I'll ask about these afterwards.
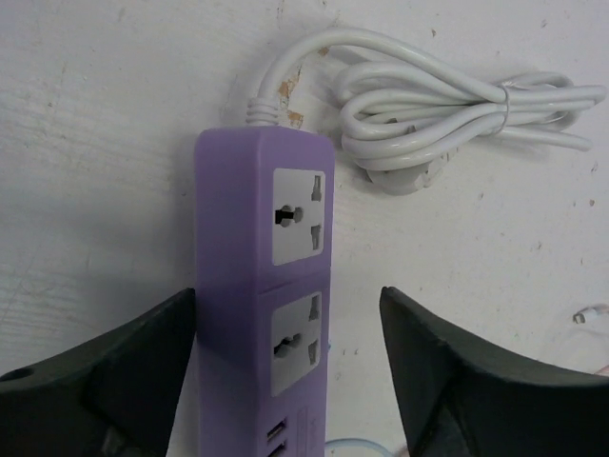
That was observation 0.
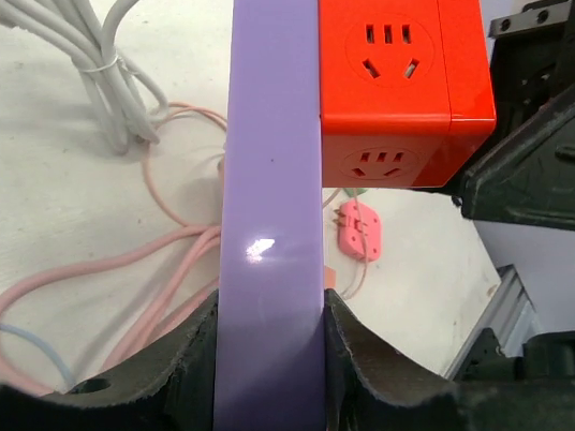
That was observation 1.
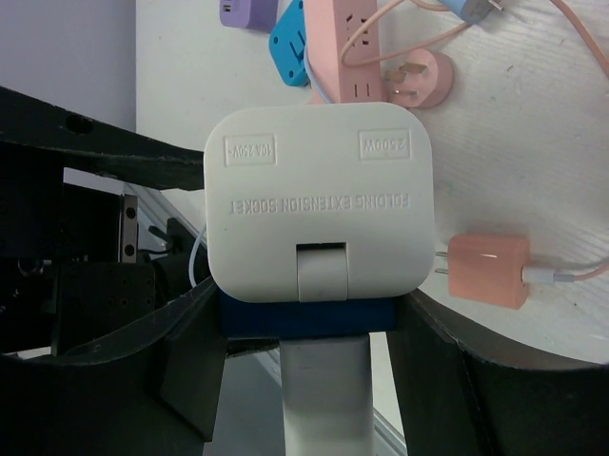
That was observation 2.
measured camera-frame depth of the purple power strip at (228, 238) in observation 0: 0.119 m
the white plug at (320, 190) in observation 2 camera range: 0.102 m
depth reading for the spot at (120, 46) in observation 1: 0.362 m
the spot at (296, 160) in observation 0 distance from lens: 0.125 m
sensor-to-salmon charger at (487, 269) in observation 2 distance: 0.226 m
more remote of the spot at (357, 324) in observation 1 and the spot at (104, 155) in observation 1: the spot at (104, 155) in observation 1
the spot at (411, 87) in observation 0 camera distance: 0.182 m
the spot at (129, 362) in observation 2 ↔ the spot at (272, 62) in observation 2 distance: 0.349 m
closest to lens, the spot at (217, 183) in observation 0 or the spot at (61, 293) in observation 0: the spot at (217, 183) in observation 0
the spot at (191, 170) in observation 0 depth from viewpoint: 0.157 m
